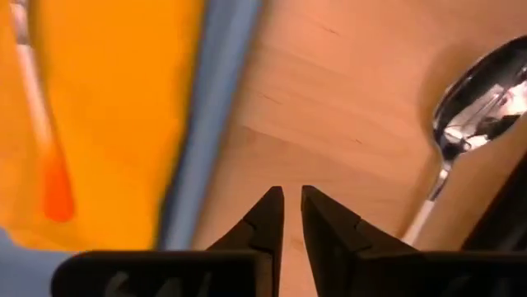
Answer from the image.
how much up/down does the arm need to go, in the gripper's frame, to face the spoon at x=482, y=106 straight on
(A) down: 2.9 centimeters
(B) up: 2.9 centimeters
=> (B)
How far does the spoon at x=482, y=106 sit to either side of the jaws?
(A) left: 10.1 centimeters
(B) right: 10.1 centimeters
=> (B)
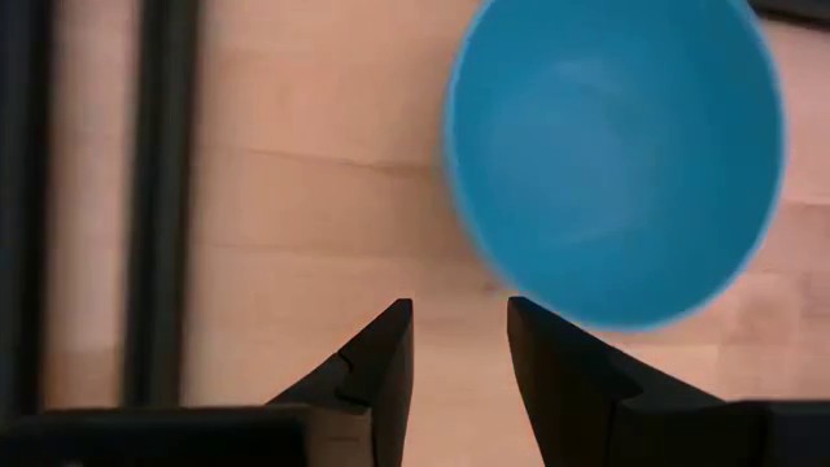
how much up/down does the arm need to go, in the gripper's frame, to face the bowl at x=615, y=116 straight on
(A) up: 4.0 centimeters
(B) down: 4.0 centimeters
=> (A)
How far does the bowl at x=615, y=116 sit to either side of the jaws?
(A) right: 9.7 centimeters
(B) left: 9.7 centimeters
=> (A)
